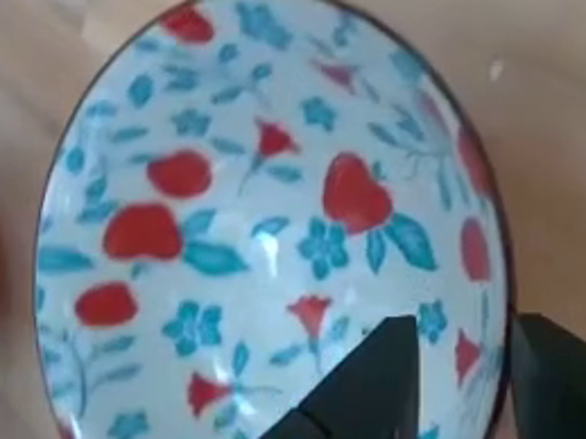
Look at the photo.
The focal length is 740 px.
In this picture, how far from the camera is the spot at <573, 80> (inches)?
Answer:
6.1
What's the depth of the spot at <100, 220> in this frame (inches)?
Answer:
7.3
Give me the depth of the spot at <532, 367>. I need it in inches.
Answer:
3.5
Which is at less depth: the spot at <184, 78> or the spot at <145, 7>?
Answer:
spot at <184, 78>
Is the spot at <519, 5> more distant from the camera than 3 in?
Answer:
Yes
